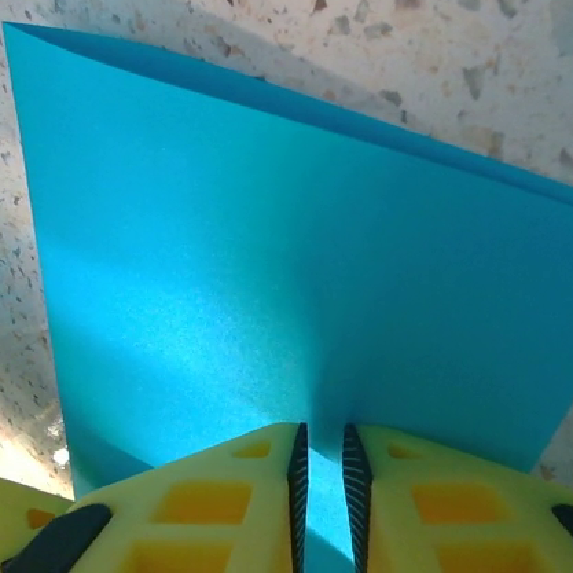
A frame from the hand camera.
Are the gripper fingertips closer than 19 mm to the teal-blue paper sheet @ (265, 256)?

no

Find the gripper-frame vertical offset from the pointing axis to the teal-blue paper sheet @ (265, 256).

up 35 mm

